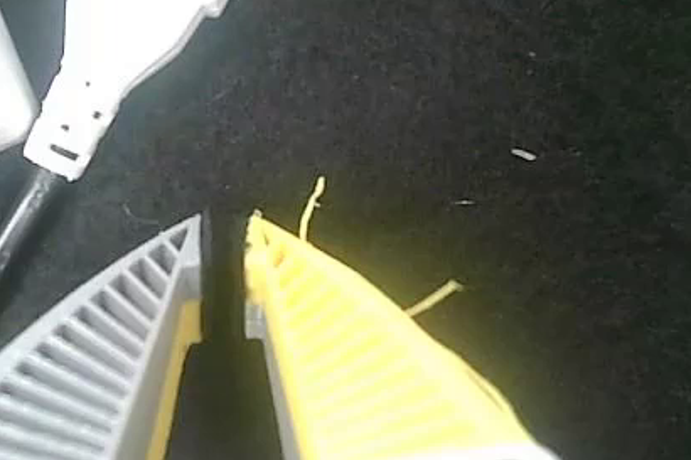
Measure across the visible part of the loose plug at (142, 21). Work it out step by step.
Real size ≈ 2.2 cm
Opposite edges: (67, 2), (192, 34)
Size in pixels = √((192 - 67)² + (34 - 2)²) = 129 px
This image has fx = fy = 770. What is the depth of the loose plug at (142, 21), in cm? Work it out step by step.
Depth = focal length · real size / size in pixels = 770 · 2.2 / 129 = 13.1 cm
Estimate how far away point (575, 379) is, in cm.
13.0
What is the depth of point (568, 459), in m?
0.13
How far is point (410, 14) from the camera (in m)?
0.13
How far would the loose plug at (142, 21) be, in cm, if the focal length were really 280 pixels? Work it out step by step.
Depth = focal length · real size / size in pixels = 280 · 2.2 / 129 = 4.8 cm
